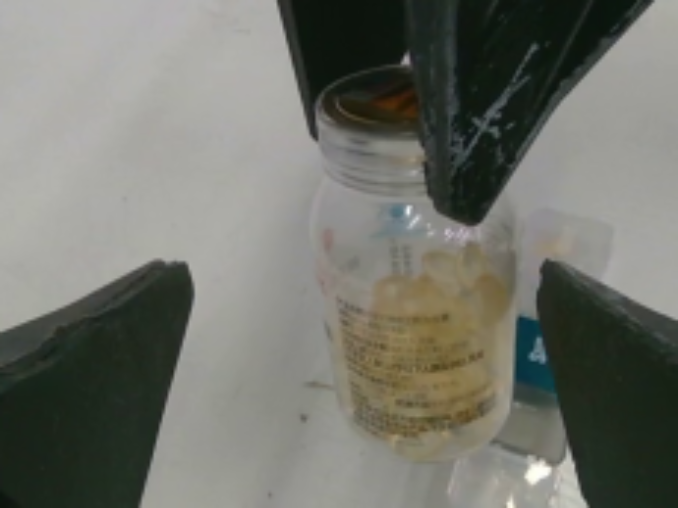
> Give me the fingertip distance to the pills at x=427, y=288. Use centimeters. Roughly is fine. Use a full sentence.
From the fingertips, the distance to the pills at x=427, y=288 comes to 3 cm.
